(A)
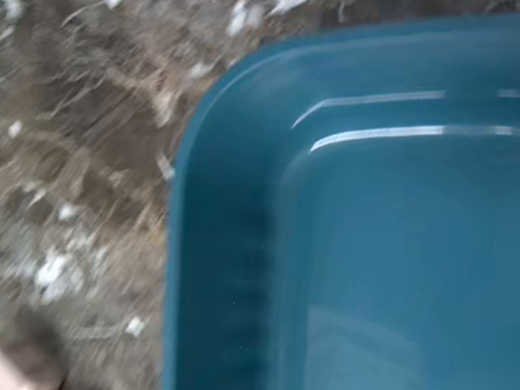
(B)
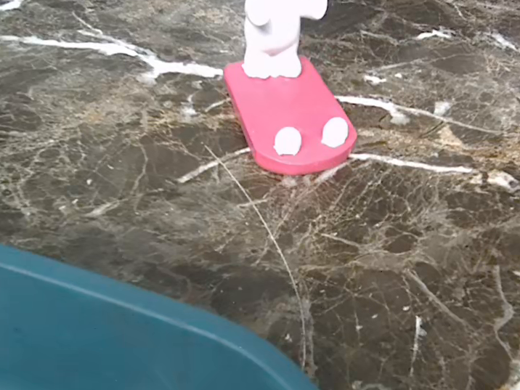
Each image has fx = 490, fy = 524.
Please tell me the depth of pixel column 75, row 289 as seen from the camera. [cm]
about 10.8 cm
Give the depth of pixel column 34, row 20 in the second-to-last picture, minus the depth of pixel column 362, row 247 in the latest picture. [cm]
11.4 cm
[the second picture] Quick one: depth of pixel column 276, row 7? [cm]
about 23.9 cm
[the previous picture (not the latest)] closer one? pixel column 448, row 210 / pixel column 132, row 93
pixel column 448, row 210
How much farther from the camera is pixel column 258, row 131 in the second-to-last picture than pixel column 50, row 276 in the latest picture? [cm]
9.6 cm
